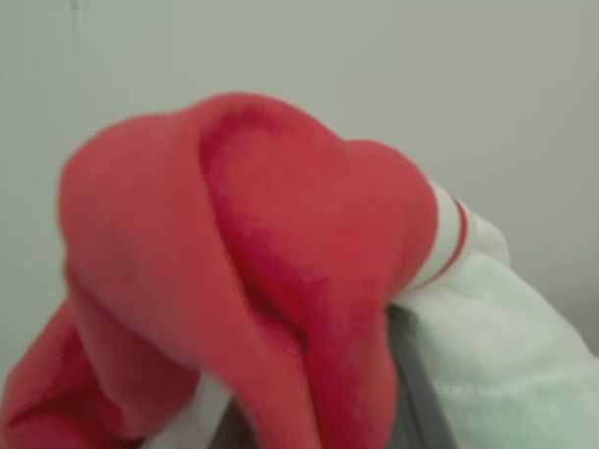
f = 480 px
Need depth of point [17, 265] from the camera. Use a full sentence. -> The distance from the camera to point [17, 265] is 46.7 centimeters.
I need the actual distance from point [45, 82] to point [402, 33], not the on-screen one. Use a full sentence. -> The vector from point [45, 82] to point [402, 33] has a length of 30.8 centimeters.
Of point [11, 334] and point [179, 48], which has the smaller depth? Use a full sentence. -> Between point [11, 334] and point [179, 48], the lens is nearest to point [179, 48].
